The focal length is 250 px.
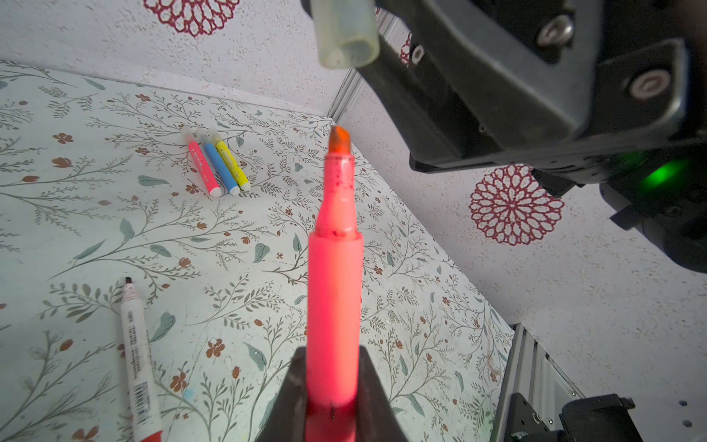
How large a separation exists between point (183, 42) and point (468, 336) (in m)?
0.723

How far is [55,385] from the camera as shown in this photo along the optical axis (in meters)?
0.175

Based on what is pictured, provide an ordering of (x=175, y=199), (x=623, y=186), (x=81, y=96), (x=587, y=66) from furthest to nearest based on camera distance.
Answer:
1. (x=81, y=96)
2. (x=175, y=199)
3. (x=623, y=186)
4. (x=587, y=66)

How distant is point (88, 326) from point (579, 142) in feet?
1.052

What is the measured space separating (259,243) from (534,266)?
58.4cm

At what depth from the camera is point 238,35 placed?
498 mm

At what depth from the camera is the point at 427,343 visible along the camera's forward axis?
38.9 cm

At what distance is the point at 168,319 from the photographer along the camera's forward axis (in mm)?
235

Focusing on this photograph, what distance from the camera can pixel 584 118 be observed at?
68mm

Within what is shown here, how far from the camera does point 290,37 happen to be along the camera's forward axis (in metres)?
0.559

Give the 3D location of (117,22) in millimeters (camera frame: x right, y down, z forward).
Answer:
(-334, -287, 384)

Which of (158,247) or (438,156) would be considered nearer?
(438,156)

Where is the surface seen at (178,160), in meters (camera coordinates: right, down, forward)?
(-0.223, -0.078, 0.359)

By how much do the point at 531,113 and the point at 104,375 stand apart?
298 millimetres

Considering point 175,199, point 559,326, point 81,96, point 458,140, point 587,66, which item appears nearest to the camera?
point 587,66

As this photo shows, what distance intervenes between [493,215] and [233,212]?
0.564 m

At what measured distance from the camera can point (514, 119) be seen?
7.2cm

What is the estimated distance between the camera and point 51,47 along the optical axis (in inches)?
14.12

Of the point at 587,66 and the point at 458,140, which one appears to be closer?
the point at 587,66

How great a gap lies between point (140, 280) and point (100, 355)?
65 millimetres

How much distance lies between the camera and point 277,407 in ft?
0.203

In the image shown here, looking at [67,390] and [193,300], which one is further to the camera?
[193,300]

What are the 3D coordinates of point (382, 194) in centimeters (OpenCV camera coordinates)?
(12.4, -5.7, 62.9)
